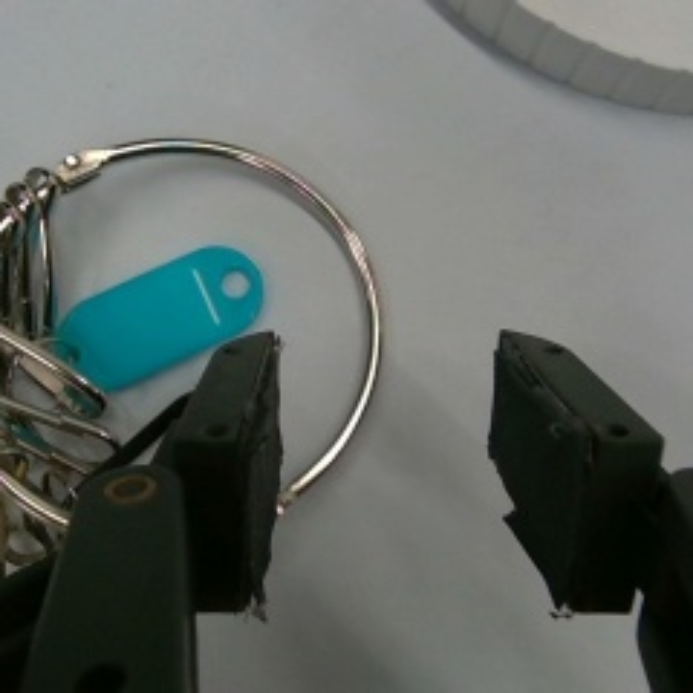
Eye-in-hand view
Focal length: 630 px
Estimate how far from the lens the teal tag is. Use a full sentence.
From where the picture was taken, the teal tag is about 140 millimetres away.

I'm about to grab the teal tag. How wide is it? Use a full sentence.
Width-wise, the teal tag comes in at 21 millimetres.

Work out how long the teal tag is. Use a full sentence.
The maximum extent of the teal tag is roughly 44 millimetres.

